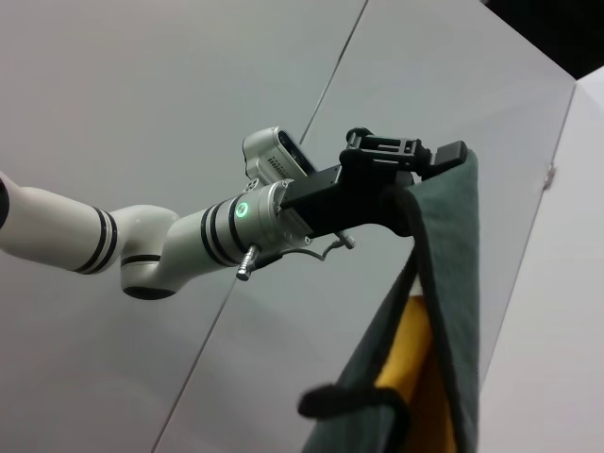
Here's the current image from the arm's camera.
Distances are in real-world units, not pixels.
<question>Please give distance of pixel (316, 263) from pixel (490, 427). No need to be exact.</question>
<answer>Approx. 322 mm.</answer>
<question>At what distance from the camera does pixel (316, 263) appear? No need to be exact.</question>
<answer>Approx. 742 mm.</answer>
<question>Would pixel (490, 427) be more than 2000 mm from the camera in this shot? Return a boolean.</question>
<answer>False</answer>
